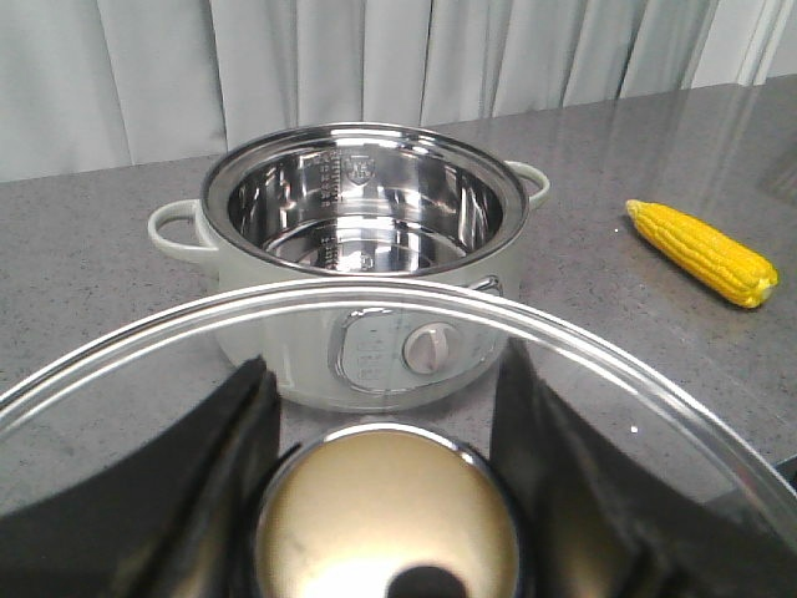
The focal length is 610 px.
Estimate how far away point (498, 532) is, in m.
0.09
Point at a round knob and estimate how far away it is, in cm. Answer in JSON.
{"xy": [430, 348], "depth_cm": 39.2}
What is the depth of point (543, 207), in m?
0.72
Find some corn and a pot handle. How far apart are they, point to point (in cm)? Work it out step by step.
Corn: at (720, 262), depth: about 56.5 cm
Pot handle: at (521, 168), depth: about 51.4 cm
Gap in the image plane: about 20.7 cm
Depth gap = 56.5 - 51.4 = 5.1 cm
Straight-line distance = sqrt(gap in the image plane^2 + depth gap^2) = sqrt(20.7^2 + 5.1^2) = 21.3 cm
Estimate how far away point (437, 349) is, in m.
0.40
